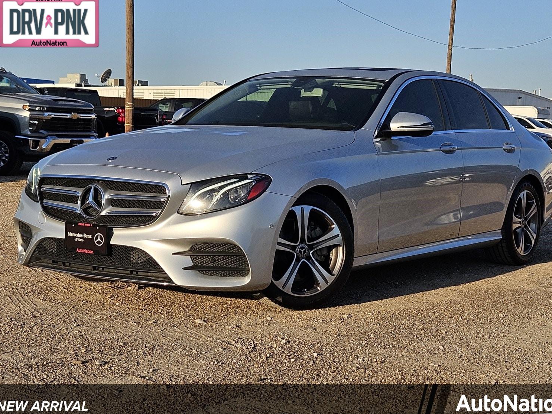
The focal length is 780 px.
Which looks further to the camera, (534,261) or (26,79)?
(26,79)

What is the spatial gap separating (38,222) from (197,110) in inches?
83.8

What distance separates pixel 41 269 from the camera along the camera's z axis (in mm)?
5539

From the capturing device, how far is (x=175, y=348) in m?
4.07

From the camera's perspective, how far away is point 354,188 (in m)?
5.06

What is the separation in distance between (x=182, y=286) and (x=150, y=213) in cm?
45

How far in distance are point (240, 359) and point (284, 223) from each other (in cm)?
105

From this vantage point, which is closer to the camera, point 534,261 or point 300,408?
point 300,408

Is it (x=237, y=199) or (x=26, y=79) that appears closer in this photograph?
(x=237, y=199)

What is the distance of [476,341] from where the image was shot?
4397mm

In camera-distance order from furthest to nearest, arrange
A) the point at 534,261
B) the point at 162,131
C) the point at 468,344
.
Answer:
the point at 534,261
the point at 162,131
the point at 468,344

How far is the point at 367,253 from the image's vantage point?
17.3 feet

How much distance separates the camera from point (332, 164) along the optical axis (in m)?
4.95

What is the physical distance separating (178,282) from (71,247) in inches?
28.8

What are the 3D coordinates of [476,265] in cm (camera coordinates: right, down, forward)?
(175, 52, 685)

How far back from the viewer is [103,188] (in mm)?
4619

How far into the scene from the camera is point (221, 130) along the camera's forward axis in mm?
5548

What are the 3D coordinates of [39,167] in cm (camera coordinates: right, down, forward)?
(-153, -25, 509)

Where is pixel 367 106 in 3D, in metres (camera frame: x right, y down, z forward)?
(0.66, -0.73, 5.67)

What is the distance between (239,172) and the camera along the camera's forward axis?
177 inches

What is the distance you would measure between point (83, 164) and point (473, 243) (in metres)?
3.23

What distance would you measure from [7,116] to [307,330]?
1054cm

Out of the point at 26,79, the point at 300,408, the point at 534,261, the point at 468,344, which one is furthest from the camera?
the point at 26,79
